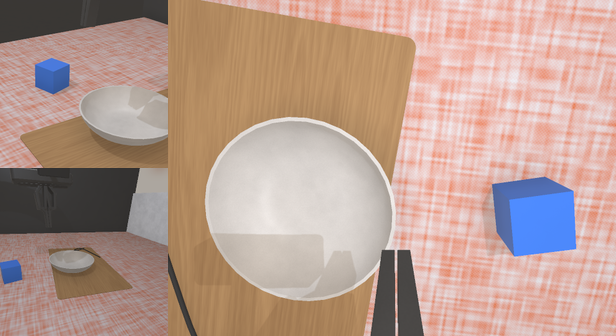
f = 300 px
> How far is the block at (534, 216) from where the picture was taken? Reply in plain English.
Relative to the camera, the block at (534, 216) sits at a depth of 23.4 centimetres.
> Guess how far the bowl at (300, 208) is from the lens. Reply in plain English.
The estimated depth of the bowl at (300, 208) from the camera is 28.7 centimetres.
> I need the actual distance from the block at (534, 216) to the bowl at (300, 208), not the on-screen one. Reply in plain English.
The Euclidean distance from the block at (534, 216) to the bowl at (300, 208) measures 20.4 centimetres.
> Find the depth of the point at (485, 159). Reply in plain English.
From where the picture was taken, the point at (485, 159) is about 27.5 centimetres away.
